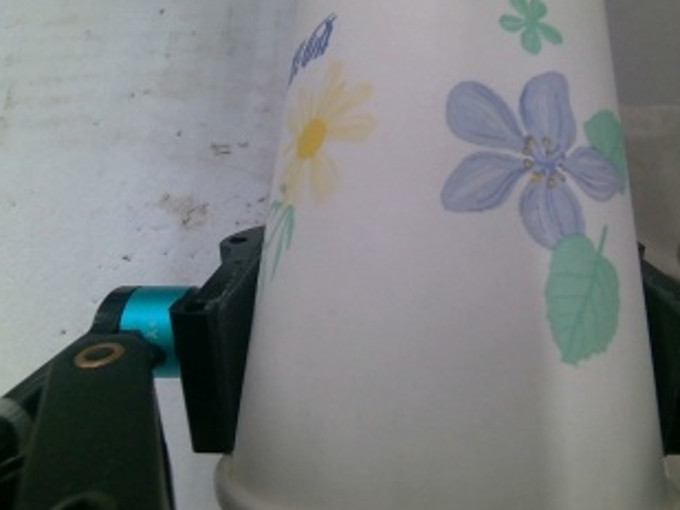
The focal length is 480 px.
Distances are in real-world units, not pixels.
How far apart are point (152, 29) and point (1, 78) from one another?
7.2 cm

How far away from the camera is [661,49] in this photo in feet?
3.173

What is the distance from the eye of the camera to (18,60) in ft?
0.774

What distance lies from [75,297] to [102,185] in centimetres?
4.9

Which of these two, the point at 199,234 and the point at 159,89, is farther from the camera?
the point at 159,89

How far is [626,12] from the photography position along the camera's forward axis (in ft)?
3.279

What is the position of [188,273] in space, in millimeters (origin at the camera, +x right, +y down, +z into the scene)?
(-61, 8, 199)

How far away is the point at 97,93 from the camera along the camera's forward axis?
0.228 metres

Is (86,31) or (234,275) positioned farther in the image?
(86,31)

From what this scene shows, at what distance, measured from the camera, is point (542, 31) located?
0.216 feet

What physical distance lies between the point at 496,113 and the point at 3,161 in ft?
0.760

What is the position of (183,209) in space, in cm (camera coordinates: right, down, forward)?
(-6.5, -1.9, 20.8)

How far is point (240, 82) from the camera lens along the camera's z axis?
8.83 inches

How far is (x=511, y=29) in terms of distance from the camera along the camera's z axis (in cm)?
6.4

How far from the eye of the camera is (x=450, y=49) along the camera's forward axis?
6.3 centimetres

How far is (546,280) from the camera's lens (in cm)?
5.5

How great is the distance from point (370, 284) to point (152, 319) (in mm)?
39

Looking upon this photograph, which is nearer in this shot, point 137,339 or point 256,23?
point 137,339

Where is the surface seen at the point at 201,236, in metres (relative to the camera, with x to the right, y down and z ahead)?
(-0.057, -0.008, 0.204)

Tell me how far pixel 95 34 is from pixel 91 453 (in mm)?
241

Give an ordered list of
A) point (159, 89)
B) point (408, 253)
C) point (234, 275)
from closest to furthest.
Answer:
point (408, 253) → point (234, 275) → point (159, 89)

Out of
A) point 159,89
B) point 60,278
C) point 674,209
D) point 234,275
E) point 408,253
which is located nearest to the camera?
point 408,253

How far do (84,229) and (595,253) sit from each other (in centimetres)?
20.5
